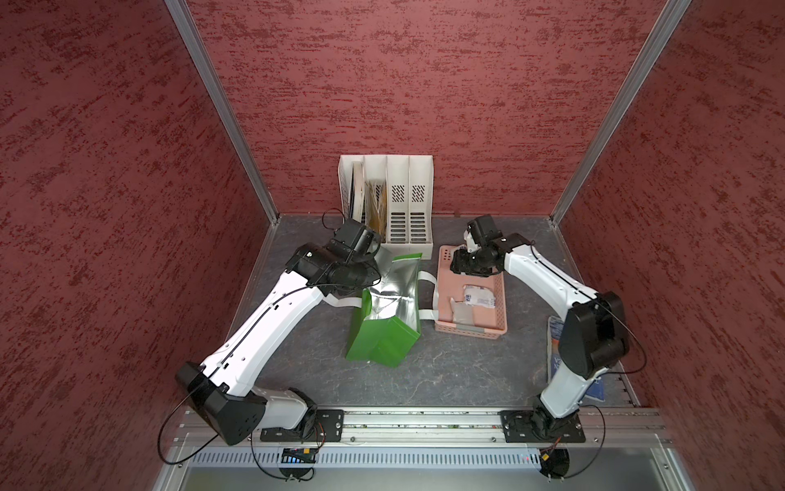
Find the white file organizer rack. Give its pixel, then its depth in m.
(386, 198), 1.045 m
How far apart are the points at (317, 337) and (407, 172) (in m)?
0.633
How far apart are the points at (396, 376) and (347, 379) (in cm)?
13.9
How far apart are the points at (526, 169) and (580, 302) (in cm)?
73.0
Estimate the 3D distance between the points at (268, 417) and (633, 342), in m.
0.974
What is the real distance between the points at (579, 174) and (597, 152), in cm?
8.9
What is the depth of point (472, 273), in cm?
81.0
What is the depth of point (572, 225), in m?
1.173
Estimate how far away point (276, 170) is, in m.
1.098
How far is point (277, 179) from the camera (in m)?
1.131
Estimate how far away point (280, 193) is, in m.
1.187
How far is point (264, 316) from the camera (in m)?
0.433
